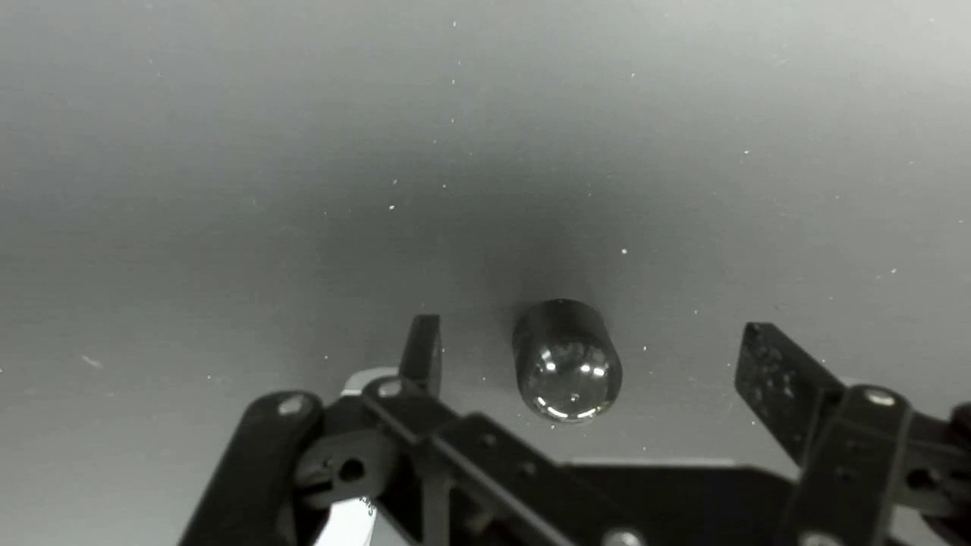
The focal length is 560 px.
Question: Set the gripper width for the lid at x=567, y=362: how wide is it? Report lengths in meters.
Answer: It's about 0.049 meters across.

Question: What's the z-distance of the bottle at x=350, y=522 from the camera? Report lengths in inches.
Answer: That's 10.9 inches.

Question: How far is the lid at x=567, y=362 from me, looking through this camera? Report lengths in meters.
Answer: 0.261 meters from the camera.

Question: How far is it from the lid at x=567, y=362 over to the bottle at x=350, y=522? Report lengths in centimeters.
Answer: Somewhere around 13.5 centimeters.

